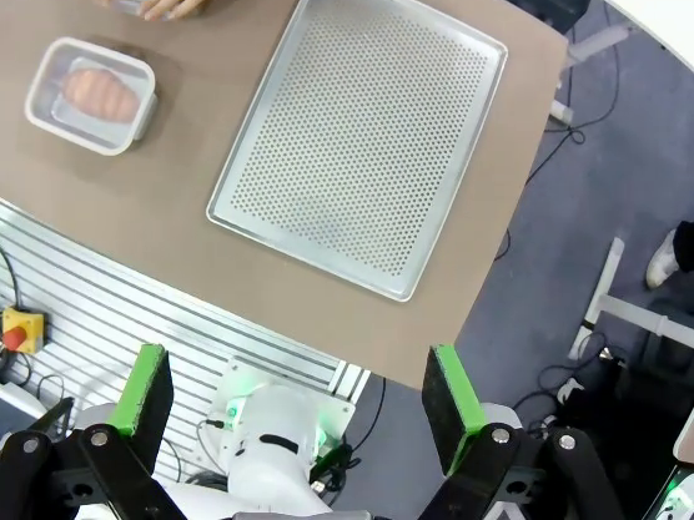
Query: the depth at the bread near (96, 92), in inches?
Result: 22.6 in
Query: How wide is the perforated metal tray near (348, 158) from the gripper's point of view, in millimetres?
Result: 308 mm
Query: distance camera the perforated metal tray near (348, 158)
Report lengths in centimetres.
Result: 60.9 cm
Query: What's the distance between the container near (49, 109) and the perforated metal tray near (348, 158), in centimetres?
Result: 45.5 cm
